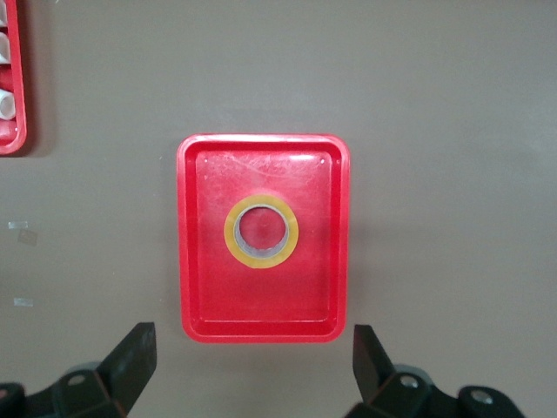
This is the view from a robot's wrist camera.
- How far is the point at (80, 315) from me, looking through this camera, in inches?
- 22.2 in
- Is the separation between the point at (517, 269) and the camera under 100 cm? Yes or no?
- yes
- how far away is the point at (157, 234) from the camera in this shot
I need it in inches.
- 21.7 in
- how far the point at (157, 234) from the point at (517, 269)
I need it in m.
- 0.605 m
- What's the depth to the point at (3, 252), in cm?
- 55.1 cm
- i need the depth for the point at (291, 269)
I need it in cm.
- 55.9 cm
